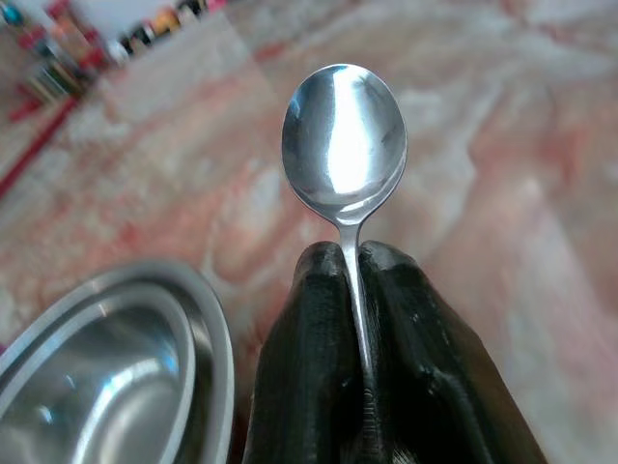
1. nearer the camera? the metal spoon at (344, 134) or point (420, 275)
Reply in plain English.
Point (420, 275) is closer.
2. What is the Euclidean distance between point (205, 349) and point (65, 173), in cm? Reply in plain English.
Straight line: 49.1 cm.
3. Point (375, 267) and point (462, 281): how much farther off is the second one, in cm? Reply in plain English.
Depth difference is 7.9 cm.
